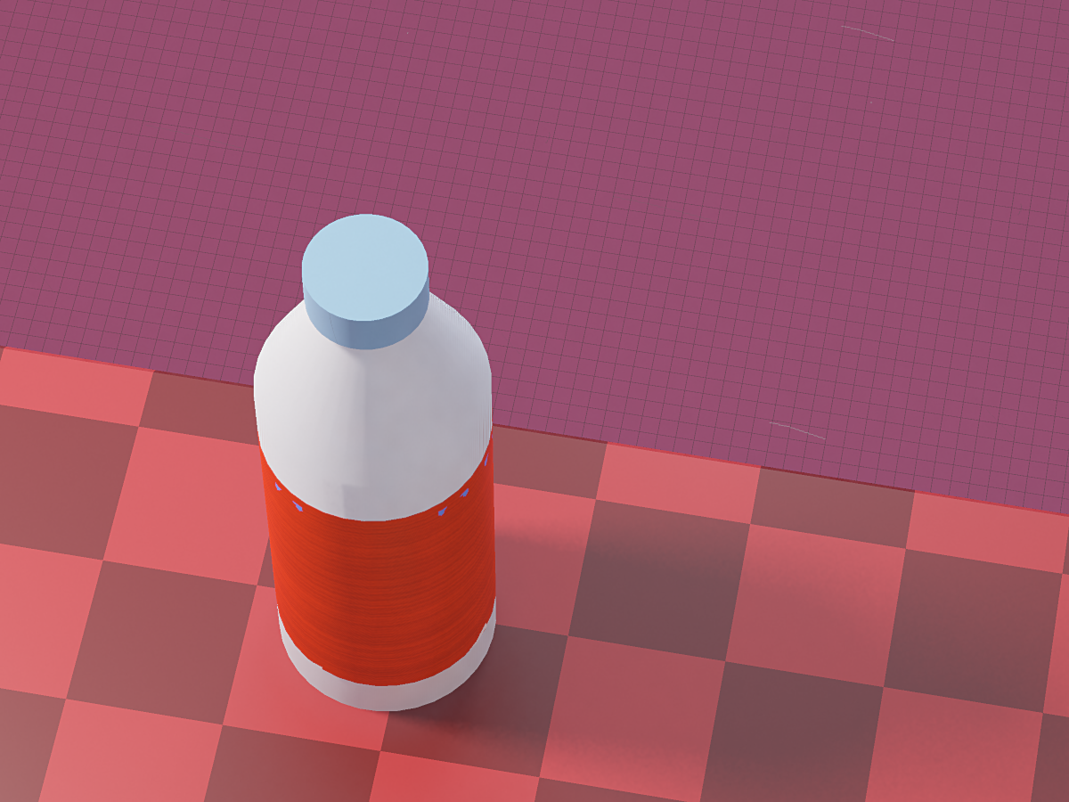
pixel (762, 785) → the bottle at pixel (378, 473) length (cm)	16.1
distance pixel (332, 343) to pixel (481, 598) (cm)	12.7
the bottle at pixel (378, 473) z-depth (cm)	106.2
pixel (762, 785) camera depth (cm)	115.7
pixel (495, 416) depth (cm)	225.4
depth of pixel (332, 343) (cm)	104.3
Euclidean distance pixel (354, 441) to pixel (424, 508) (cm)	3.2
